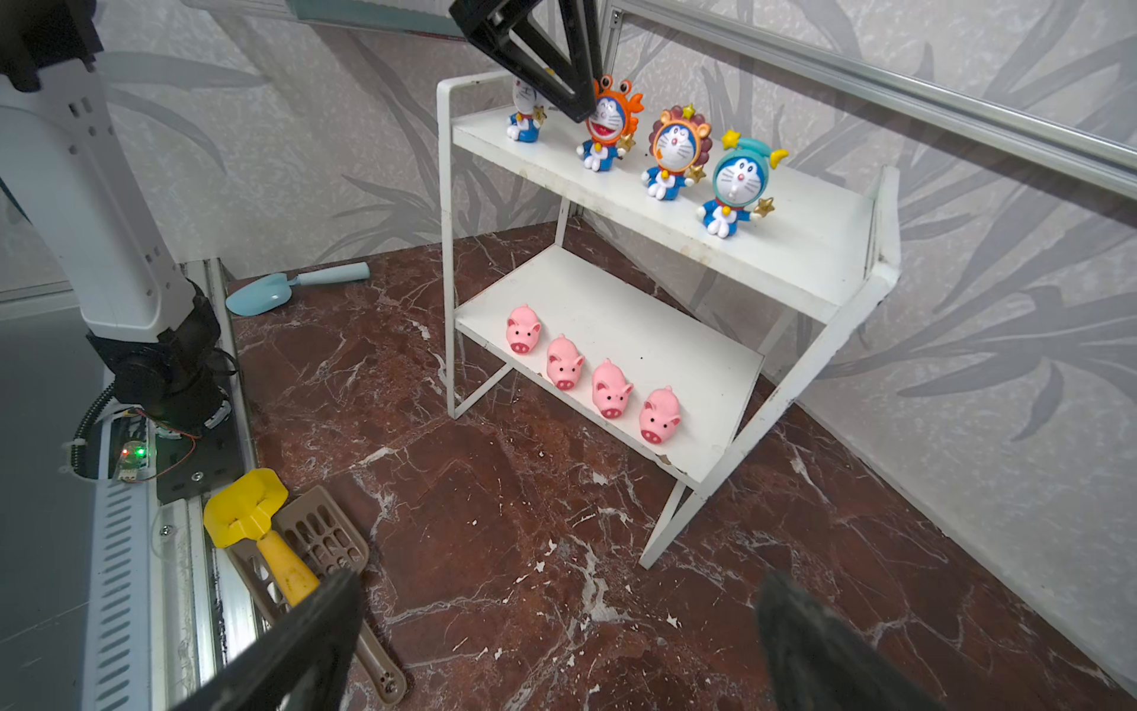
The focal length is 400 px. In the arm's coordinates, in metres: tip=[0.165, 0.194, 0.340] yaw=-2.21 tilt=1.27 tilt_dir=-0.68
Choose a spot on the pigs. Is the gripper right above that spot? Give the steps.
Pigs: at (611, 398)
Where the gripper would land: below the picture
Error right in the picture ≈ 0.074 m
Error up in the picture ≈ 0.189 m
Picture right, in the arm's axes = (cos(yaw), sin(yaw)) = (cos(-2.21), sin(-2.21)) = (-0.597, -0.803)
Picture up, in the arm's axes = (-sin(yaw), cos(yaw)) = (0.803, -0.597)
Move = error right × picture right + error up × picture up = 0.074 × (-0.597, -0.803) + 0.189 × (0.803, -0.597) = (0.108, -0.172) m
New position = tip + move = (0.165, 0.194) + (0.108, -0.172) = (0.273, 0.022) m
Distance to move = √(0.108² + (-0.172)²) = 0.203 m
Lined up (within 0.02 m)? 0.203 ≥ 0.02, so no
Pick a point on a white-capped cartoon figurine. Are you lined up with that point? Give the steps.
White-capped cartoon figurine: at (522, 122)
Where the gripper would land: below the picture
Error right in the picture ≈ -0.021 m
Error up in the picture ≈ 0.282 m
Picture right, in the arm's axes = (cos(yaw), sin(yaw)) = (cos(-2.21), sin(-2.21)) = (-0.597, -0.803)
Picture up, in the arm's axes = (-sin(yaw), cos(yaw)) = (0.803, -0.597)
Move = error right × picture right + error up × picture up = -0.021 × (-0.597, -0.803) + 0.282 × (0.803, -0.597) = (0.239, -0.151) m
New position = tip + move = (0.165, 0.194) + (0.239, -0.151) = (0.404, 0.043) m
Distance to move = √(0.239² + (-0.151)²) = 0.283 m
Lined up (within 0.02 m)? 0.283 ≥ 0.02, so no
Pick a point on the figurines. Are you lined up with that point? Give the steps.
Figurines: at (676, 146)
Where the gripper would land: below the picture
Error right in the picture ≈ 0.072 m
Error up in the picture ≈ 0.219 m
Picture right, in the arm's axes = (cos(yaw), sin(yaw)) = (cos(-2.21), sin(-2.21)) = (-0.597, -0.803)
Picture up, in the arm's axes = (-sin(yaw), cos(yaw)) = (0.803, -0.597)
Move = error right × picture right + error up × picture up = 0.072 × (-0.597, -0.803) + 0.219 × (0.803, -0.597) = (0.133, -0.189) m
New position = tip + move = (0.165, 0.194) + (0.133, -0.189) = (0.298, 0.005) m
Distance to move = √(0.133² + (-0.189)²) = 0.231 m
Lined up (within 0.02 m)? 0.231 ≥ 0.02, so no
